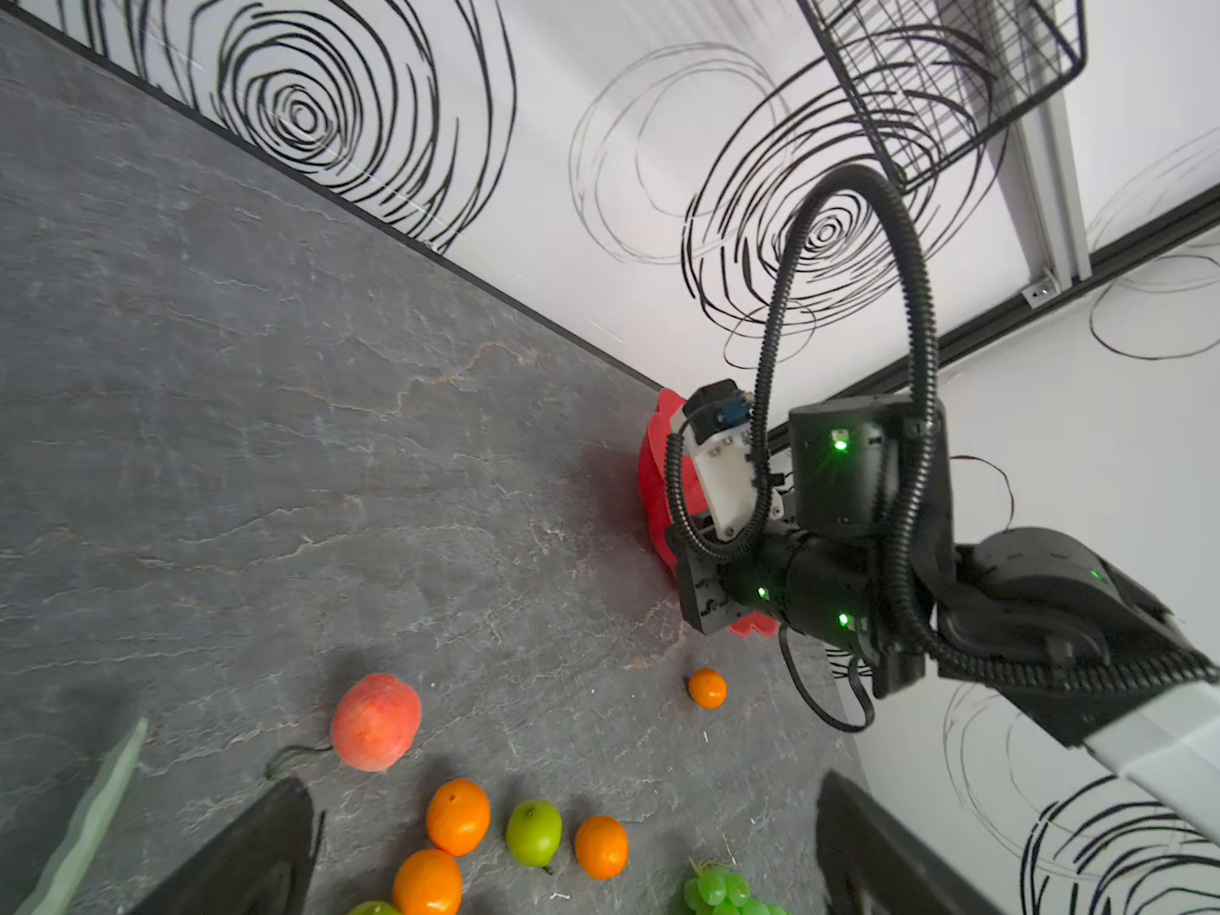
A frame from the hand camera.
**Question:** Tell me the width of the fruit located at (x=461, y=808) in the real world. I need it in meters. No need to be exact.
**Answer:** 0.03 m

